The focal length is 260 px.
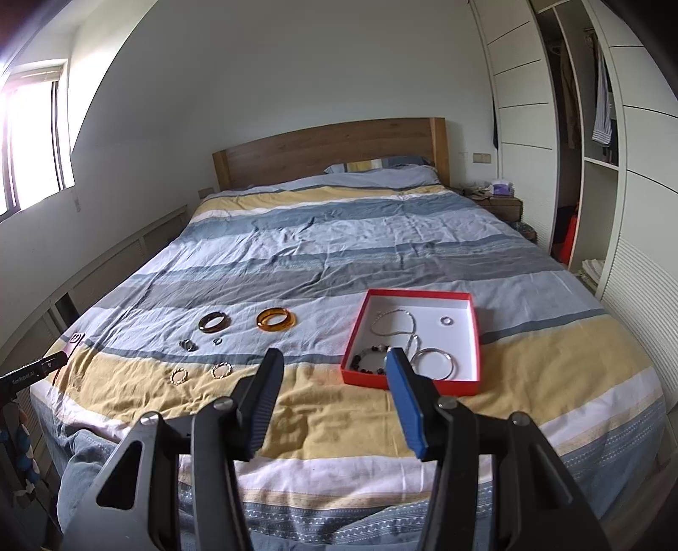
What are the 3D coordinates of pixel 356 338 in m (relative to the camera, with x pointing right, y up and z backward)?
(0.036, -0.090, -0.441)

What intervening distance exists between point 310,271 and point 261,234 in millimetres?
482

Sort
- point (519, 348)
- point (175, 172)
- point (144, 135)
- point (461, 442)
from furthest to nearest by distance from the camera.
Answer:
point (175, 172) > point (144, 135) > point (519, 348) > point (461, 442)

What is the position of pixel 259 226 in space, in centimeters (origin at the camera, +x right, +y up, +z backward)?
(-37.1, 28.8, -121.6)

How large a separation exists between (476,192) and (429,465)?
1949mm

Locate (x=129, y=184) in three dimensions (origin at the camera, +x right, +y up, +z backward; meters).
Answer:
(-1.512, 0.745, -1.359)

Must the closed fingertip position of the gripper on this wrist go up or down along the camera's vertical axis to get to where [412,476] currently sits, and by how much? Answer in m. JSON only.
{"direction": "down", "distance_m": 0.183}

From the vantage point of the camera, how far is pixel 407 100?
1537 mm

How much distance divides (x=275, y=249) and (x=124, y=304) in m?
0.597

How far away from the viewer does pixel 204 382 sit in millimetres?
402

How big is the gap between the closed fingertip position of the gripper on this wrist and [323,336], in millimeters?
358

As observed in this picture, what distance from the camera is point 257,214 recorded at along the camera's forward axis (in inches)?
55.87

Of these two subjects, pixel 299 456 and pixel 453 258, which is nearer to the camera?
pixel 299 456

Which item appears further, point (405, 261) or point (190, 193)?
point (190, 193)

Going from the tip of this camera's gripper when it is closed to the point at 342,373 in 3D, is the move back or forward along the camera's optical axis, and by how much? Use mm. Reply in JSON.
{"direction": "forward", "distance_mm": 239}

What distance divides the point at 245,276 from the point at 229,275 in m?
0.066

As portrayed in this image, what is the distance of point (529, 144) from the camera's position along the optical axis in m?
1.177

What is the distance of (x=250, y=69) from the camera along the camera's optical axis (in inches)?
57.50

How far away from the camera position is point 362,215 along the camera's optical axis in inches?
44.35

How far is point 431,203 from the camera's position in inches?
46.39

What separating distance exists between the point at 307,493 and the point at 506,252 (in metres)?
0.760

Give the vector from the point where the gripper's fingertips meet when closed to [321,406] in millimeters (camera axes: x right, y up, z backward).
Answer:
(-21, -138, -219)

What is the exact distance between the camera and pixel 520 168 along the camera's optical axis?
1.387m

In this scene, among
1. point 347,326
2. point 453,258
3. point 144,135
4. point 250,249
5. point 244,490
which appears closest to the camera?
point 244,490

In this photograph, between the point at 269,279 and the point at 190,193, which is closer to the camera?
the point at 269,279

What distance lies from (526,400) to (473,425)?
1.097 feet

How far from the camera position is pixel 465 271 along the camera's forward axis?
595 mm
